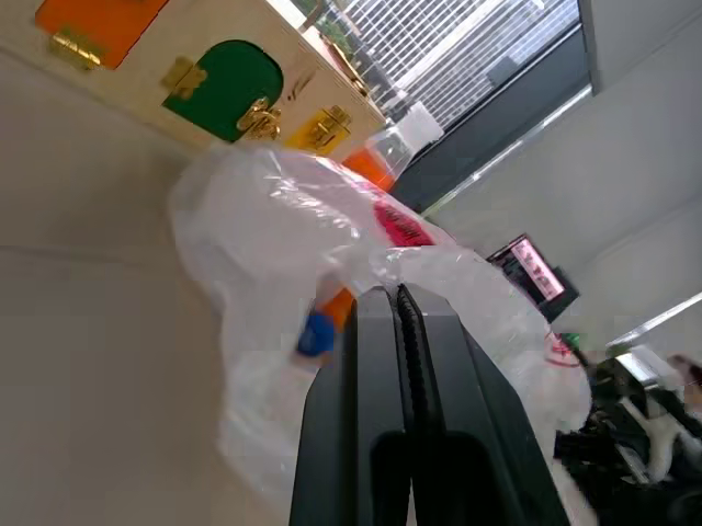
farther from camera (the point at column 241, row 126 vs the point at column 527, row 448): point at column 241, row 126
depth offset the point at column 219, row 139 relative to the point at column 138, row 98 (meters): 0.061
more distant: the point at column 227, row 42 or the point at column 430, row 356: point at column 227, row 42
the point at column 276, row 34 camera range (meters): 0.312
measured distance the point at column 227, row 42 to the point at column 241, row 126 (meters): 0.077
spatial distance the point at column 138, row 98 to the point at column 219, row 139 (meters): 0.075
